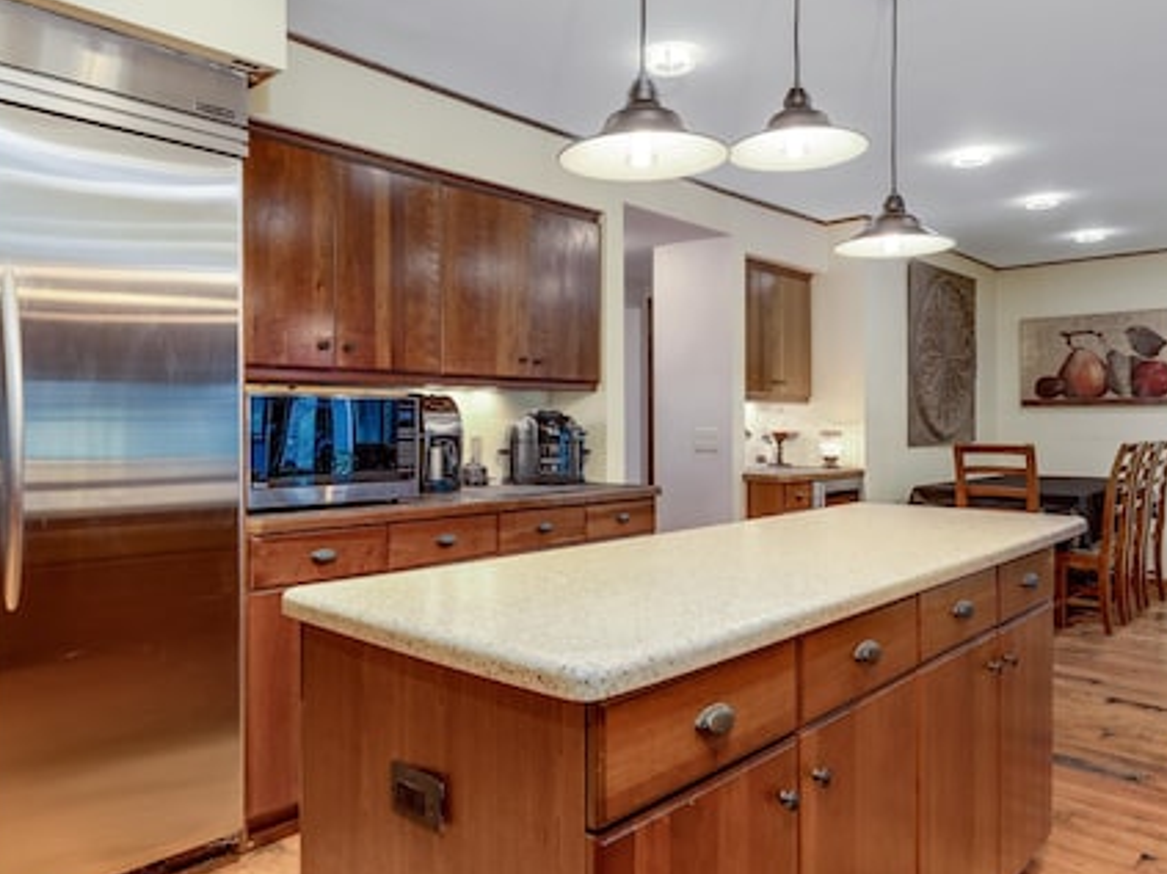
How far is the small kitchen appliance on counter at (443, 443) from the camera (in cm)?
335.0
